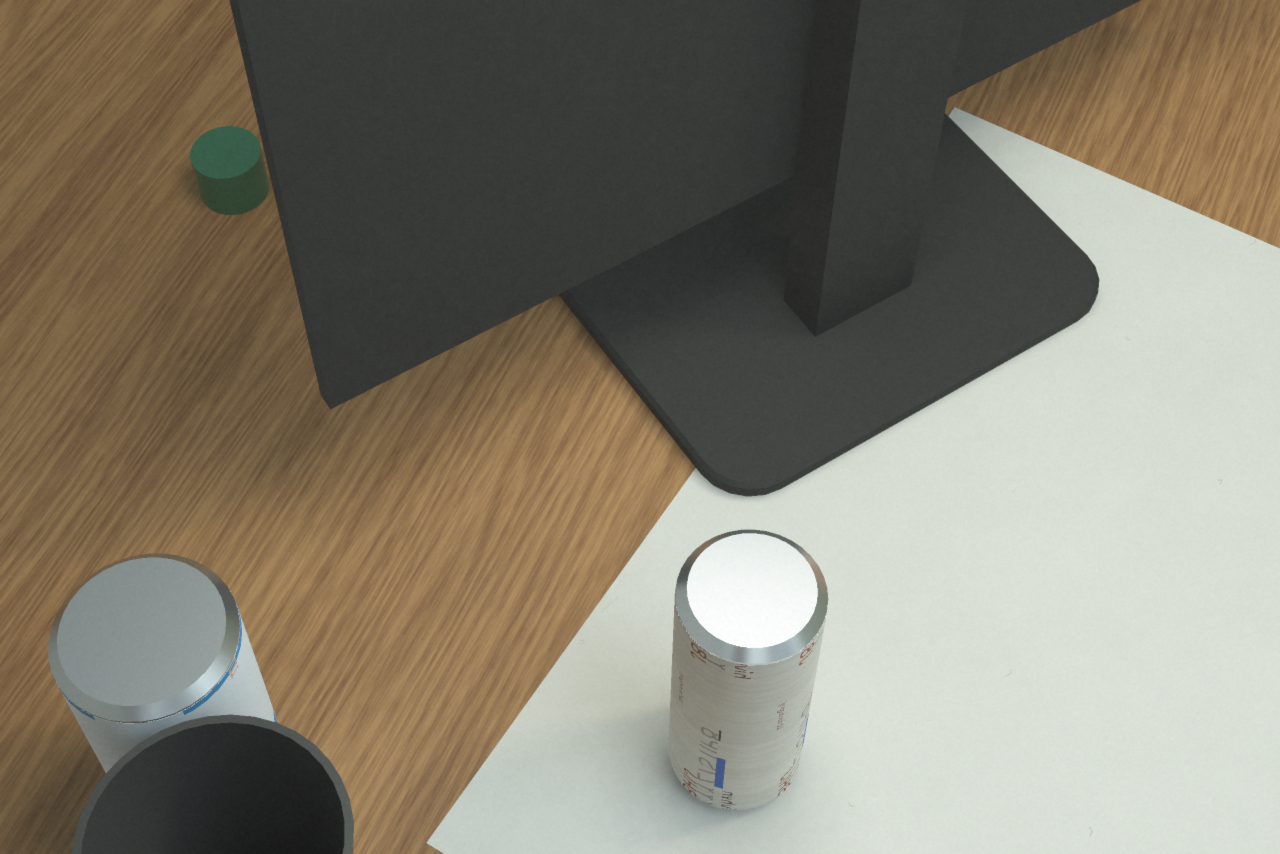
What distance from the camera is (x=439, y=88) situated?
649mm

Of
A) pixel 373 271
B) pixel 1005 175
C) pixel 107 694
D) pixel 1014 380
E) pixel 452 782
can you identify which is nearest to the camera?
pixel 107 694

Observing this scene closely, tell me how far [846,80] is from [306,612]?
312 millimetres

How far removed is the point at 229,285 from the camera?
90.3 cm

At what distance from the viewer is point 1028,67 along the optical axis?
986 millimetres

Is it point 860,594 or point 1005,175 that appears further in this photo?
point 1005,175

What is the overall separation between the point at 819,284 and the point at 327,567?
9.73 inches

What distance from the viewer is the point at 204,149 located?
916 mm

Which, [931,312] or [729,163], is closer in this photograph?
[729,163]

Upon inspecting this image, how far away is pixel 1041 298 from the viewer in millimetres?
888

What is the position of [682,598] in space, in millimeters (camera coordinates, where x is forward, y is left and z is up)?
(659, -15, -59)

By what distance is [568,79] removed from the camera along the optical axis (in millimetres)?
684

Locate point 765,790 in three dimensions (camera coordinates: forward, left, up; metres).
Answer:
(0.742, -0.049, -0.141)

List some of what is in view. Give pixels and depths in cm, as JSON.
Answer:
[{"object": "monitor", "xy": [640, 143], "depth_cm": 73.7}]

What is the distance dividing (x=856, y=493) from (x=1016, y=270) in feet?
0.469

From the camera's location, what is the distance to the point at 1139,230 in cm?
92.4

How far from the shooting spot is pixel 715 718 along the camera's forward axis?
0.689m

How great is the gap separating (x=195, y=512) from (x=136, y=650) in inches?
7.07
